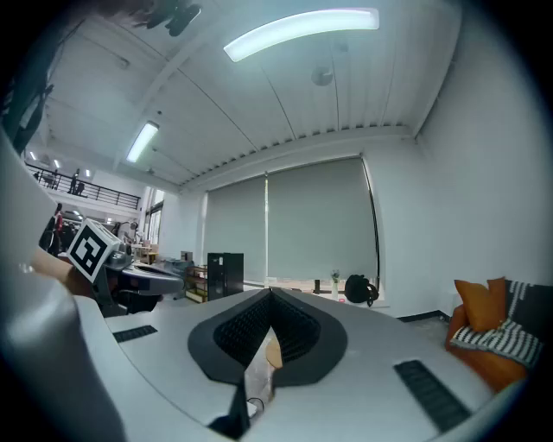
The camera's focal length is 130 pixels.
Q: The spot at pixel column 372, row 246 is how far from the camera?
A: Approximately 1.6 m.
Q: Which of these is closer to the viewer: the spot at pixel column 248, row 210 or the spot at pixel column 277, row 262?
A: The spot at pixel column 277, row 262 sits closer.
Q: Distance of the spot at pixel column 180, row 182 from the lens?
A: 3.0 m, roughly.
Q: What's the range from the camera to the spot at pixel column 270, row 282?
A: The spot at pixel column 270, row 282 sits about 2.2 m away.
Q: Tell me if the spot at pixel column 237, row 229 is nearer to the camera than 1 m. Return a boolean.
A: false
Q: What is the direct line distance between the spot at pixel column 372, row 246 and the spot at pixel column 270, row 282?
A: The distance is about 1.7 m.
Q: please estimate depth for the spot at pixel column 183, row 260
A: Approximately 2.5 m.
